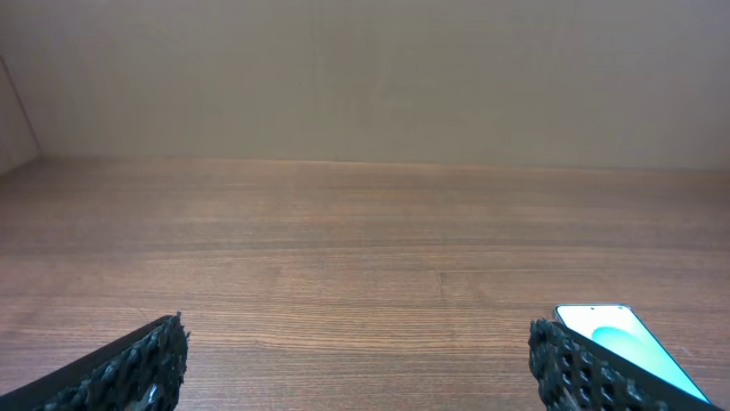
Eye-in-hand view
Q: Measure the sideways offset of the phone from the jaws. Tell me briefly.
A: 209 millimeters right.
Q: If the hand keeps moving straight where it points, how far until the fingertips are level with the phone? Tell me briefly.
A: Approximately 170 millimeters.
